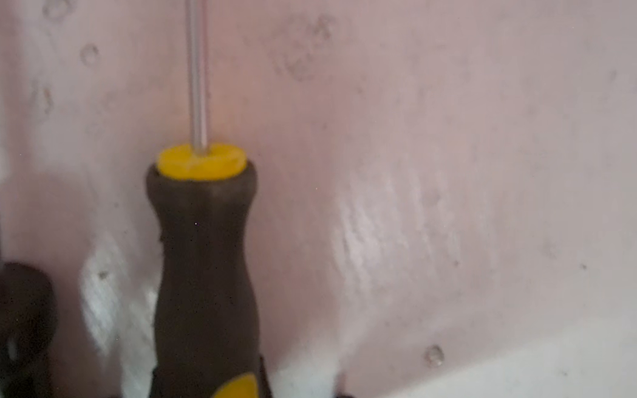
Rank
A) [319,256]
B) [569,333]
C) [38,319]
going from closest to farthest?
[38,319]
[319,256]
[569,333]

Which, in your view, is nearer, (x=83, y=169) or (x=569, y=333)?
(x=83, y=169)

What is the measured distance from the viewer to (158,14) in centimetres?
5.8

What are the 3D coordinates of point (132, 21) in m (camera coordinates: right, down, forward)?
(-0.029, -0.025, 0.058)

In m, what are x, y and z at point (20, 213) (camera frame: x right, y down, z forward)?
(-0.054, 0.003, 0.065)

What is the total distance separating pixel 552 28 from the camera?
0.074 m

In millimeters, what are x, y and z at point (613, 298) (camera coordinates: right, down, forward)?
(60, 19, 101)

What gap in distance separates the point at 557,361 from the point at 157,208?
9.5cm

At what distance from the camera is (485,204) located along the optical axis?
0.085 meters

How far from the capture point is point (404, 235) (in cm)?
8.4

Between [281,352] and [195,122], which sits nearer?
[195,122]

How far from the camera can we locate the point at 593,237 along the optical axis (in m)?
0.093

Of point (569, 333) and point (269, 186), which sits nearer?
point (269, 186)

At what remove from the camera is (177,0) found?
0.191 ft

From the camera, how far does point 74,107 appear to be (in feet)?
0.198

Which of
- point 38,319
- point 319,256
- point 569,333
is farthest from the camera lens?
point 569,333

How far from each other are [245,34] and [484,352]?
0.268ft

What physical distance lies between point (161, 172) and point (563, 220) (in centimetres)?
7.6

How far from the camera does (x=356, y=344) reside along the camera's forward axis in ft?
0.302

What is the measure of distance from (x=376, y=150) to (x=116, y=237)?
50mm

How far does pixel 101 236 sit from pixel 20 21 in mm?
36

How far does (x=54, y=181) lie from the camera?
6.4cm

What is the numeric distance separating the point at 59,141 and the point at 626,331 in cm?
12.3
